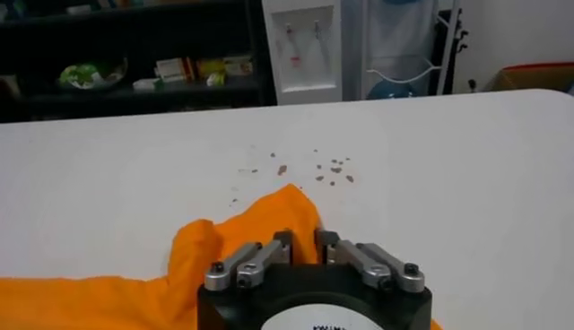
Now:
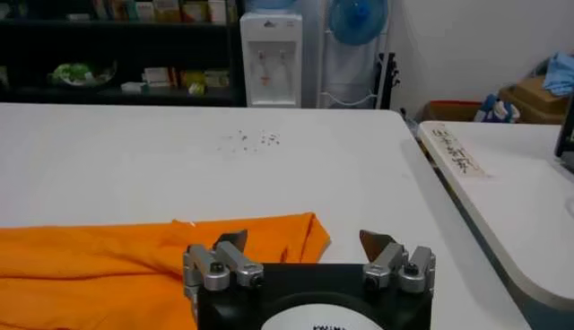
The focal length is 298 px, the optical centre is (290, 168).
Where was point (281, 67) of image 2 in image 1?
[315, 42]
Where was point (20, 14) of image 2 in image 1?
[17, 13]
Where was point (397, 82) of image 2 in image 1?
[463, 46]
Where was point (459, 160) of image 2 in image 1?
out of view
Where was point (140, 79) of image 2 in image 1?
[153, 74]
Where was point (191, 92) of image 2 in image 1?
[210, 85]
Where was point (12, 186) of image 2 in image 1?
out of view
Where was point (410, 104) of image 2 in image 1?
[480, 73]
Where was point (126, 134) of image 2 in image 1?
[79, 174]
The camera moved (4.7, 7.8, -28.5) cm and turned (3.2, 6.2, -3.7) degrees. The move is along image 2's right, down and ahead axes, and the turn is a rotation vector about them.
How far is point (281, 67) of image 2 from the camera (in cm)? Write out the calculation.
Match in image 1: (315, 42)
Lens distortion: small
Without the rotation = (315, 42) rotated by (-3.2, -6.2, 3.7) degrees = (290, 62)
Disparity in x = 290 - 281 = 9 px, too small to triangulate
Depth by eye ≈ 151.3 cm
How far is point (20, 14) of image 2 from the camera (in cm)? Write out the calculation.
Match in image 1: (17, 13)
Lens distortion: small
Without the rotation = (17, 13) rotated by (-3.2, -6.2, 3.7) degrees = (-27, -2)
Disparity in x = -27 - 20 = -47 px
Pixels from centre = -27 - 290 = -317 px
Depth = (focal length · move right - pixels from centre · move ahead) / disparity = (298 · 4.7 - (-317) · (-28.5)) / (-47) = (1400.6 - 9034.5) / (-47) = -7633.9 / (-47) = 162.4 cm
